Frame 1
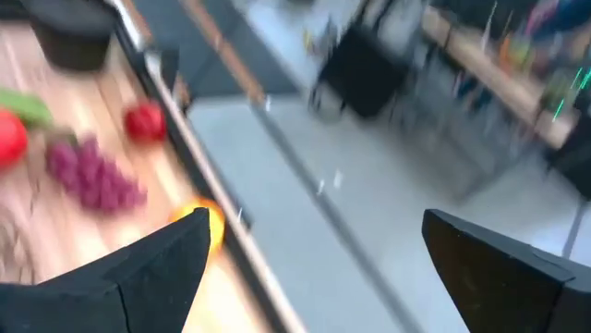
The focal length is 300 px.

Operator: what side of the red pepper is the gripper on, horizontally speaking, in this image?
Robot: Right
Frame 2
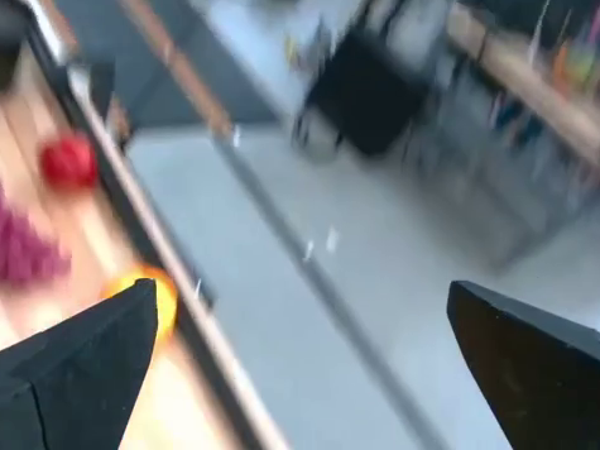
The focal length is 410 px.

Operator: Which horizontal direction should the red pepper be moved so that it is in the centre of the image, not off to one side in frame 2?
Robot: Right
